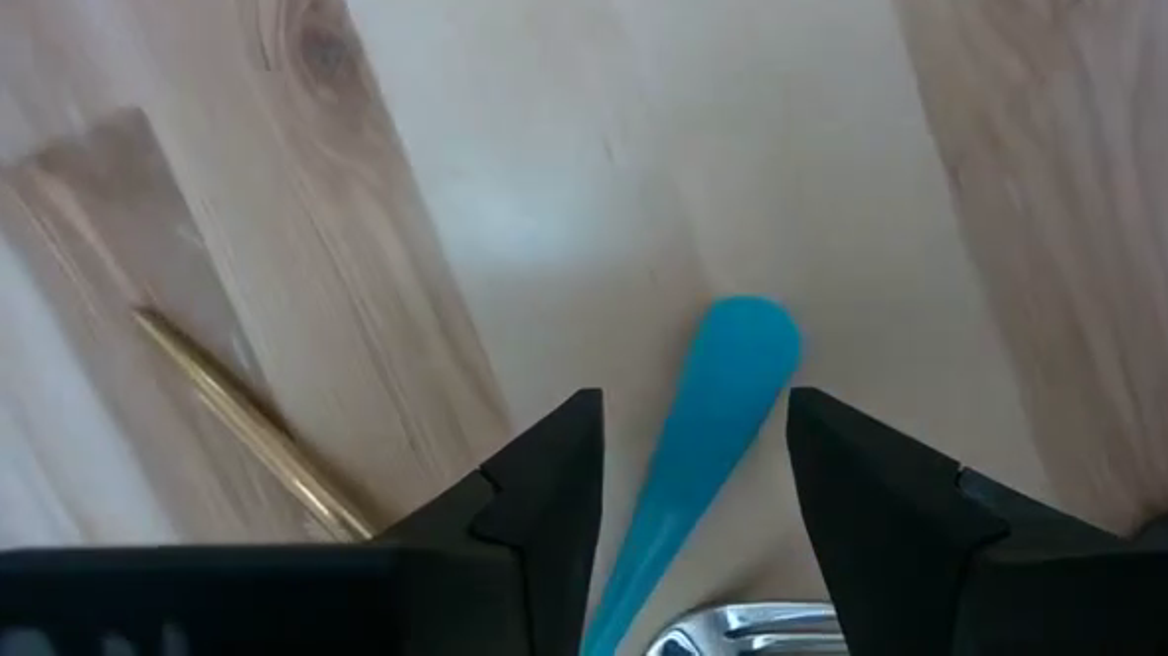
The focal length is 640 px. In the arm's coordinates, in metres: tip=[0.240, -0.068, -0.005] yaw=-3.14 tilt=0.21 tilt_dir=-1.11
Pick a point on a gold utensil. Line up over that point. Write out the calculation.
Gold utensil: pixel (248, 419)
Going straight down, the gripper lands at: (698, 414)
Offset right in the image: about -0.086 m
Offset up in the image: about -0.005 m
Image right, in the arm's axes = (cos(yaw), sin(yaw)) = (cos(-3.14), sin(-3.14)) = (-1.000, -0.002)
Image up, in the arm's axes = (-sin(yaw), cos(yaw)) = (0.002, -1.000)
Move = offset right * image right + offset up * image up = -0.086 * (-1.000, -0.002) + (-0.005) * (0.002, -1.000) = (0.086, 0.005) m
New position = tip + move = (0.240, -0.068) + (0.086, 0.005) = (0.326, -0.063) m
Distance to move = sqrt(0.086^2 + 0.005^2) = 0.086 m
Lined up to begin with (within 0.02 m)? 0.086 >= 0.02, so no
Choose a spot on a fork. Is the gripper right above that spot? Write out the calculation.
Fork: pixel (716, 419)
Going straight down, the gripper lands at: (698, 414)
Offset right in the image: about 0.003 m
Offset up in the image: about -0.001 m
Image right, in the arm's axes = (cos(yaw), sin(yaw)) = (cos(-3.14), sin(-3.14)) = (-1.000, -0.002)
Image up, in the arm's axes = (-sin(yaw), cos(yaw)) = (0.002, -1.000)
Move = offset right * image right + offset up * image up = 0.003 * (-1.000, -0.002) + (-0.001) * (0.002, -1.000) = (-0.003, 0.001) m
New position = tip + move = (0.240, -0.068) + (-0.003, 0.001) = (0.237, -0.067) m
Distance to move = sqrt((-0.003)^2 + 0.001^2) = 0.003 m
Lined up (within 0.02 m)? 0.003 < 0.02, so yes
